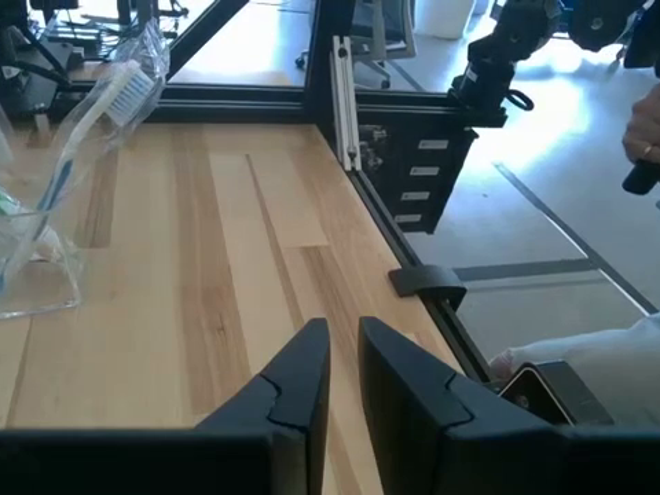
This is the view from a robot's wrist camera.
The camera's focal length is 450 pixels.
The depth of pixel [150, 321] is 291mm.
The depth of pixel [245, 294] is 324mm.
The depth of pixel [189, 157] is 457mm.
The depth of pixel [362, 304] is 336mm.
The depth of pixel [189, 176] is 428mm.
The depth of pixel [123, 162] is 427mm.
